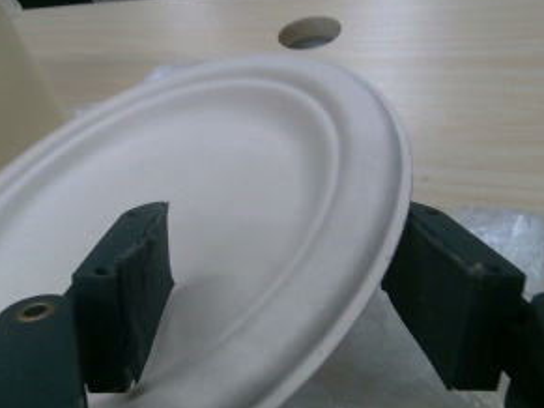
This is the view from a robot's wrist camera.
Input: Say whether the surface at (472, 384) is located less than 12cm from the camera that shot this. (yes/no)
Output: yes
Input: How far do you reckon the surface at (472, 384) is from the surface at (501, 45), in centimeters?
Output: Somewhere around 26.7cm.
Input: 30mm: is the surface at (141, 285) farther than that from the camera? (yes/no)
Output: yes
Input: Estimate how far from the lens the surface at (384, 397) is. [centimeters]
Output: The depth is 15.3cm.
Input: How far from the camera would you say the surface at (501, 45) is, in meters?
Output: The depth is 0.275m.
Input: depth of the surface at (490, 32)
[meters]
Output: 0.286m from the camera.
